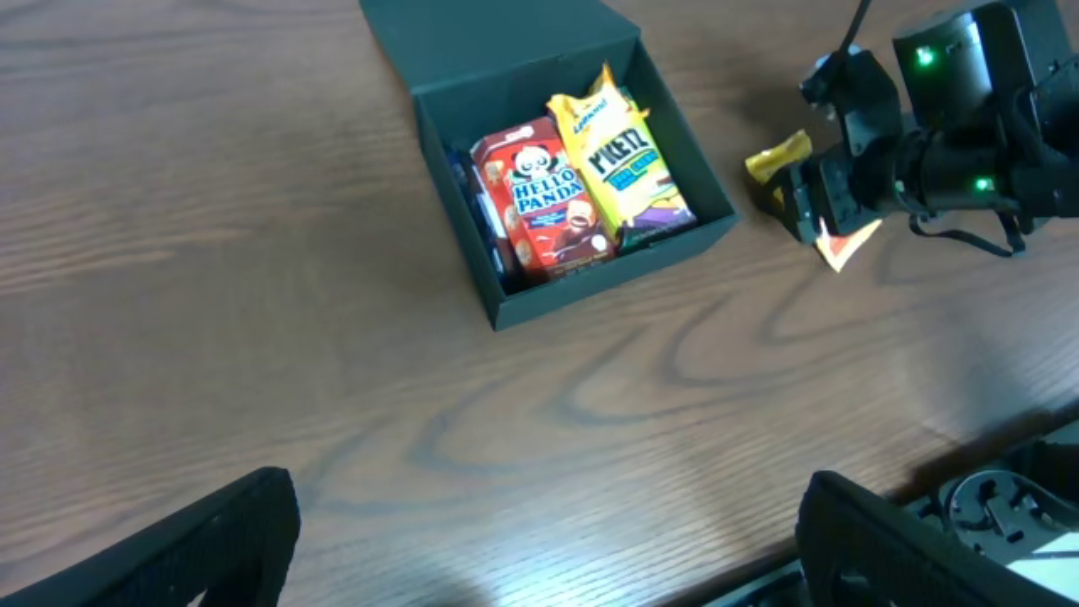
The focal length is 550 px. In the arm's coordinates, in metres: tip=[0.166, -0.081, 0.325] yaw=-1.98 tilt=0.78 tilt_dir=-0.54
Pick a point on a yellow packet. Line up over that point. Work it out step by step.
Yellow packet: at (612, 150)
Where the gripper would land: (483, 486)
Offset right in the image: about 0.096 m
Offset up in the image: about 0.274 m
Image right, in the arm's axes = (cos(yaw), sin(yaw)) = (cos(-1.98), sin(-1.98)) = (-0.398, -0.917)
Image up, in the arm's axes = (-sin(yaw), cos(yaw)) = (0.917, -0.398)
Move = offset right * image right + offset up * image up = 0.096 * (-0.398, -0.917) + 0.274 * (0.917, -0.398) = (0.213, -0.197) m
Target = tip + move = (0.166, -0.081) + (0.213, -0.197) = (0.379, -0.278) m
Distance to move = sqrt(0.213^2 + (-0.197)^2) = 0.290 m
Lined up to begin with (within 0.02 m)? 0.290 >= 0.02, so no
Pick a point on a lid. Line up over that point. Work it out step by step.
Lid: at (462, 39)
Where the gripper would land: (483, 486)
Offset right in the image: about -0.036 m
Offset up in the image: about 0.351 m
Image right, in the arm's axes = (cos(yaw), sin(yaw)) = (cos(-1.98), sin(-1.98)) = (-0.398, -0.917)
Image up, in the arm's axes = (-sin(yaw), cos(yaw)) = (0.917, -0.398)
Move = offset right * image right + offset up * image up = -0.036 * (-0.398, -0.917) + 0.351 * (0.917, -0.398) = (0.336, -0.107) m
Target = tip + move = (0.166, -0.081) + (0.336, -0.107) = (0.502, -0.188) m
Distance to move = sqrt(0.336^2 + (-0.107)^2) = 0.353 m
Lined up to begin with (within 0.02 m)? 0.353 >= 0.02, so no
